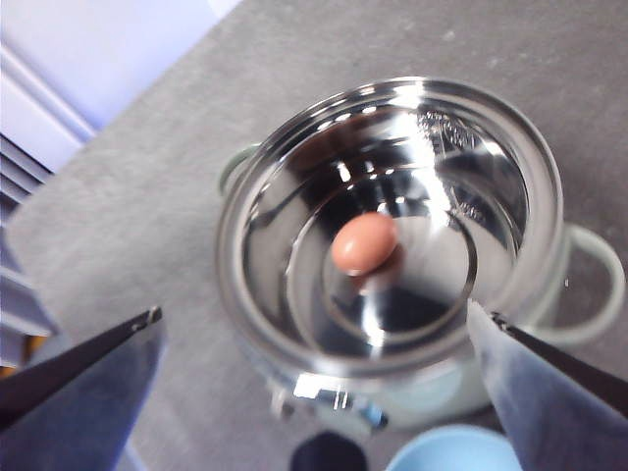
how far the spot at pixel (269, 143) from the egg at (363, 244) approx 11.4 centimeters
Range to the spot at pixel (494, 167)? Somewhere near 31.3 centimeters.
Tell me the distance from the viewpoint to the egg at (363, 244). Somewhere near 34.3 centimeters.
